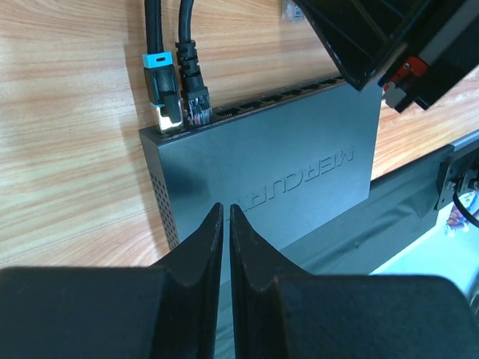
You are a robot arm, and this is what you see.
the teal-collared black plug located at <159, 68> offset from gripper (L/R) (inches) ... 1.1 to the left
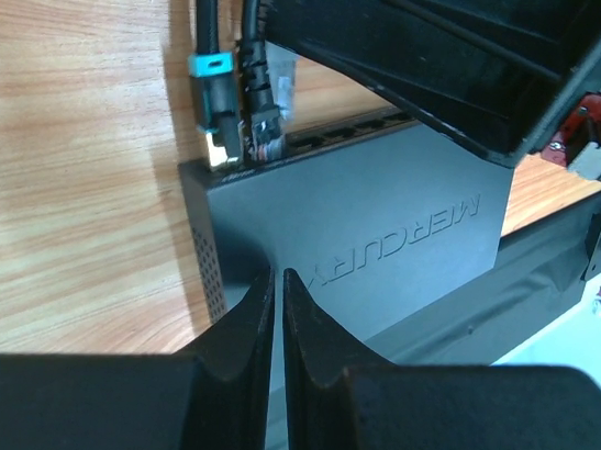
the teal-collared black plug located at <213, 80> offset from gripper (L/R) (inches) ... 0.7 to the left
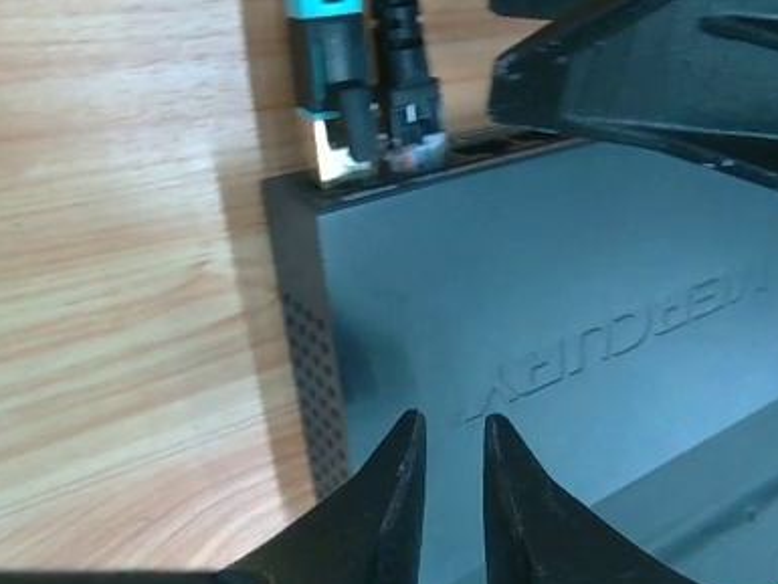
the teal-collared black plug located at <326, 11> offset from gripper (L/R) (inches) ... 0.8 to the left
